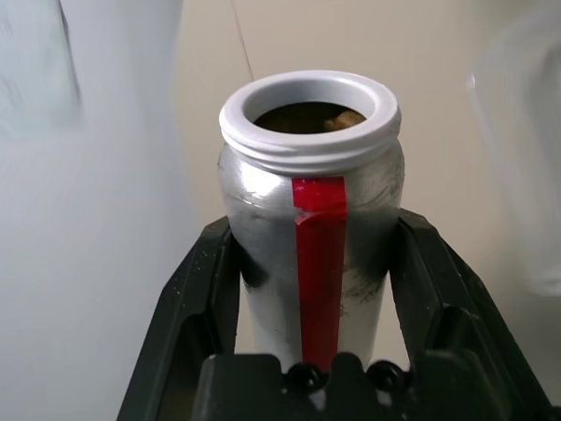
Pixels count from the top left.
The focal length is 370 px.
Pick the nearer of the bottle at (309, 217) and point (403, 96). Reply in plain English. -> Closer: the bottle at (309, 217)
Pick the nearer of point (397, 166) and point (145, 416). Reply in plain English. -> Closer: point (145, 416)
Range to point (437, 245)? Reply in plain English. -> I'd say 9.4 centimetres.
the camera and point (257, 93) less than 5 centimetres apart? -> no
I want to know how far point (171, 309) is from the camera. Reply in plain English. -> Maybe 8.1 centimetres.
What's the distance between point (145, 416) and the bottle at (309, 217)? Reply in plain English. -> Approximately 5.0 centimetres.
From the camera, how far is point (203, 327)? Reply in plain English. -> Its depth is about 8.2 centimetres.
